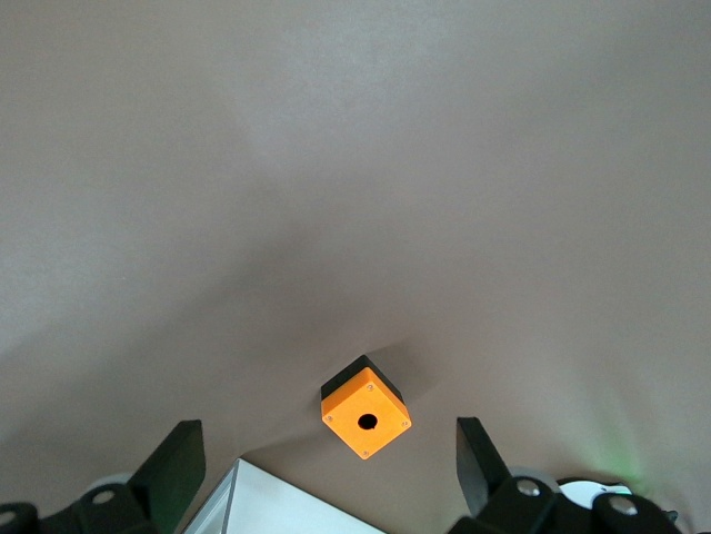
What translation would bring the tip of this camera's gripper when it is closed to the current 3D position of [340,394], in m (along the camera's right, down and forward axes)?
(-0.009, 0.080, 0.315)

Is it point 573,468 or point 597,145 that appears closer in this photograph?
point 597,145

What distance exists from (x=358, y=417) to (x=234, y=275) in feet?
0.68

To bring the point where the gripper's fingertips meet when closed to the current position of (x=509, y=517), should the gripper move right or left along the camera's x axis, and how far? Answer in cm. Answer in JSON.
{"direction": "right", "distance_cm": 4.4}

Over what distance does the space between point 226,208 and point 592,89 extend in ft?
1.34

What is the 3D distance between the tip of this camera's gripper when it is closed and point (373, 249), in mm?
327

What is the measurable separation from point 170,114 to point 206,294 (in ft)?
0.62

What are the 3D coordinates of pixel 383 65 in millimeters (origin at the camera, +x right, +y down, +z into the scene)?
(25, -202, 424)

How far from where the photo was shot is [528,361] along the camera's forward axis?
0.54 m

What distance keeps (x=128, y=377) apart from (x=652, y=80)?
26.28 inches

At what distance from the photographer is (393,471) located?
0.57 meters

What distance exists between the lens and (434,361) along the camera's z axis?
52.9 cm

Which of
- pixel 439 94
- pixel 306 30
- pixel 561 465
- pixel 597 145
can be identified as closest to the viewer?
pixel 306 30

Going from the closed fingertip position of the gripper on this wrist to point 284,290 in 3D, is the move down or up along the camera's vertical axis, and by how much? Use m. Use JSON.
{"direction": "up", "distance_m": 0.035}

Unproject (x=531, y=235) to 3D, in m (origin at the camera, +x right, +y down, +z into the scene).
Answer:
(0.200, -0.039, 0.494)

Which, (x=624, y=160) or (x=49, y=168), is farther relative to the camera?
(x=624, y=160)

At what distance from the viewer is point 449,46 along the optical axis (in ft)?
1.40

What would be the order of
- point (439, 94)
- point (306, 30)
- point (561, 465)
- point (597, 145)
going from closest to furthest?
point (306, 30), point (439, 94), point (597, 145), point (561, 465)

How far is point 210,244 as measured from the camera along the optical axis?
0.46 metres

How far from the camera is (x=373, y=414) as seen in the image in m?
0.47

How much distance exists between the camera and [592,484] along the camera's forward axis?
2.003 feet

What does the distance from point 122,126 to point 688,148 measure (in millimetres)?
608

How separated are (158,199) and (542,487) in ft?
1.44

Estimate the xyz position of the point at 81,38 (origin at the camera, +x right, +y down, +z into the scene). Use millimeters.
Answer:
(-253, -211, 390)

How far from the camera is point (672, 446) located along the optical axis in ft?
2.01

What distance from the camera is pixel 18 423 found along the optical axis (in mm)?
494
